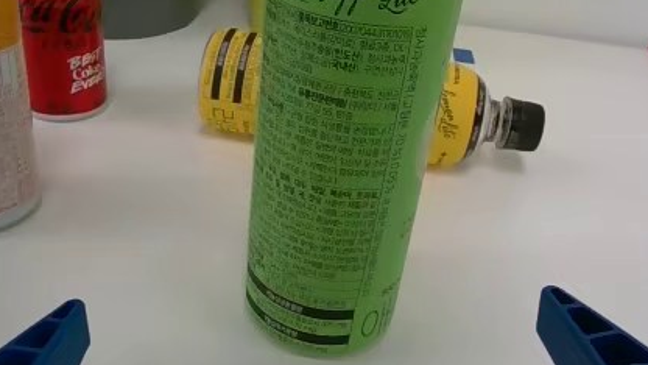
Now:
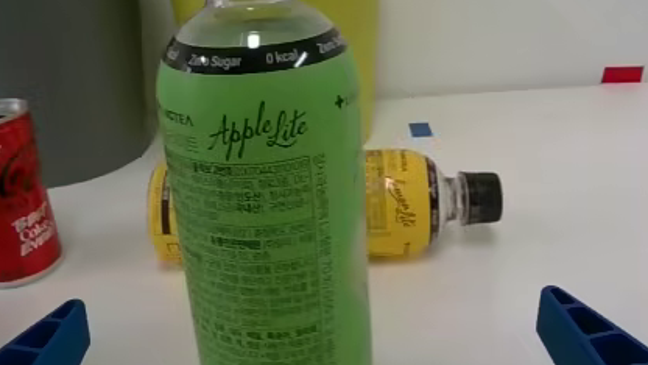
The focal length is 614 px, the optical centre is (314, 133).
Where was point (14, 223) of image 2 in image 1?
[70, 60]
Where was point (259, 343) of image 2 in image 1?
[320, 198]
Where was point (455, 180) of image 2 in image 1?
[500, 103]
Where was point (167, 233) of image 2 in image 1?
[215, 98]
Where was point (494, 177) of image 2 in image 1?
[540, 108]
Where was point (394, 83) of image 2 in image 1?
hidden
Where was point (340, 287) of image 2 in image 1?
[406, 162]
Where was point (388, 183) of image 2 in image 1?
hidden
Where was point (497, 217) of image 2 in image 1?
[533, 148]
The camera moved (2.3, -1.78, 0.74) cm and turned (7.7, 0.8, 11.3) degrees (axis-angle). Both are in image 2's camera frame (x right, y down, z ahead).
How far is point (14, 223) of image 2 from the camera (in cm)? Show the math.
Same point in image 1: (70, 60)
Lens distortion: small
Corrected for the turn = (70, 60) rotated by (-7.7, -0.8, -11.3) degrees = (59, 192)
Shift in x = 59 - 14 = 45 px
Pixels from centre = 59 - 314 = -255 px
Depth = (focal length × move right - pixels from centre × move ahead) / shift = (614 × 2.3 - (-255) × 0.74) / 45 = (1412.2 - (-188.7)) / 45 = 1600.9 / 45 = 35.6 cm
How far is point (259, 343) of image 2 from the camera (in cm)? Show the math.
Same point in image 1: (320, 198)
Lens distortion: small
Corrected for the turn = (320, 198) rotated by (-7.7, -0.8, -11.3) degrees = (333, 281)
Shift in x = 333 - 259 = 74 px
Pixels from centre = 333 - 314 = 19 px
Depth = (focal length × move right - pixels from centre × move ahead) / shift = (614 × 2.3 - 19 × 0.74) / 74 = (1412.2 - 14.06) / 74 = 1398.14 / 74 = 18.9 cm
